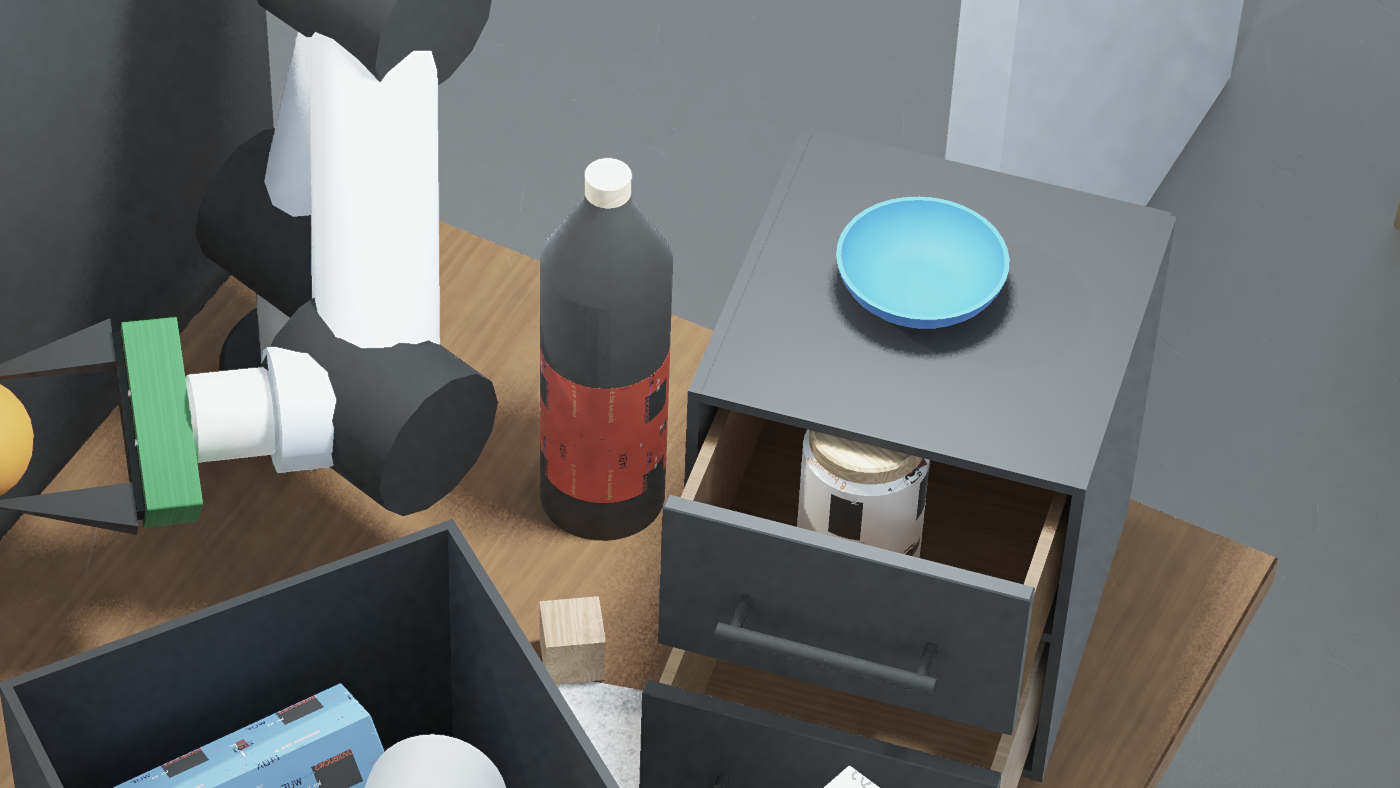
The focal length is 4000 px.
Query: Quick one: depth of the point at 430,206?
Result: 263 cm
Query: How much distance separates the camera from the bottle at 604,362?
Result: 265 cm
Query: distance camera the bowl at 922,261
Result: 256 cm
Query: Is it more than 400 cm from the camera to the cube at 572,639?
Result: No
